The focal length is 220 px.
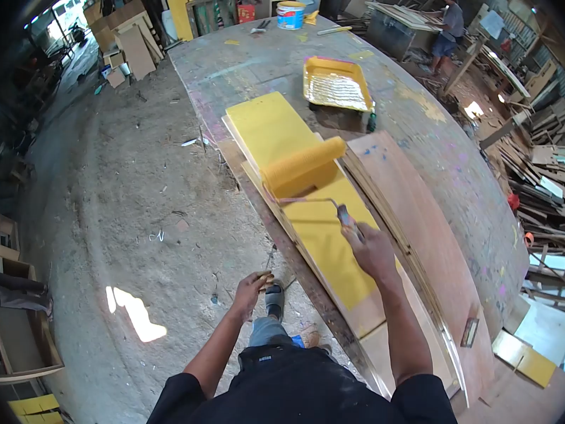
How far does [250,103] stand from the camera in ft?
2.159

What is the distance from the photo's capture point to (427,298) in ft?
1.845

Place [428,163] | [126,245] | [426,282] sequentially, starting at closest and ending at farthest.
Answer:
[426,282] → [428,163] → [126,245]

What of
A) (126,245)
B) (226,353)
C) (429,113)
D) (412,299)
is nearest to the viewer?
(226,353)

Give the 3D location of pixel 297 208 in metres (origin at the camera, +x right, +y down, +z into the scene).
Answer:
(0.037, -0.009, 0.549)

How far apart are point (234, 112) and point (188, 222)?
1.105m

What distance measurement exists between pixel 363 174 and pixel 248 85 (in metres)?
0.636

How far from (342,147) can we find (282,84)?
0.530 metres

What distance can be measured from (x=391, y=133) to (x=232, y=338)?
3.038ft

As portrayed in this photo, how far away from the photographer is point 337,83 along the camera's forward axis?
83.5 centimetres

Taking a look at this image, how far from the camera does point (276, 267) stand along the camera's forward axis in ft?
4.498

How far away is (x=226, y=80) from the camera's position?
86.2 cm

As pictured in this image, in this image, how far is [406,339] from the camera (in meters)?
0.307

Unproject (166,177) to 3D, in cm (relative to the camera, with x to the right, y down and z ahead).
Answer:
(-96.3, -29.3, 161.5)

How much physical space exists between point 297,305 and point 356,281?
0.962 m

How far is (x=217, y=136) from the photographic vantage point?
0.761m

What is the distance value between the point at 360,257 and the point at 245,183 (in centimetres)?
43.4

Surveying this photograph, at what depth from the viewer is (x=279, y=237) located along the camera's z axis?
633mm

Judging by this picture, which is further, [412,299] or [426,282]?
[426,282]

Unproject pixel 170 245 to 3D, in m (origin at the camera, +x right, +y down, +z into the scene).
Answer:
(-0.844, 0.244, 1.460)

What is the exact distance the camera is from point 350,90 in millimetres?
818

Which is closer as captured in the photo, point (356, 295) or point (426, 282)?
point (356, 295)

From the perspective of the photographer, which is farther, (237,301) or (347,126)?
(347,126)
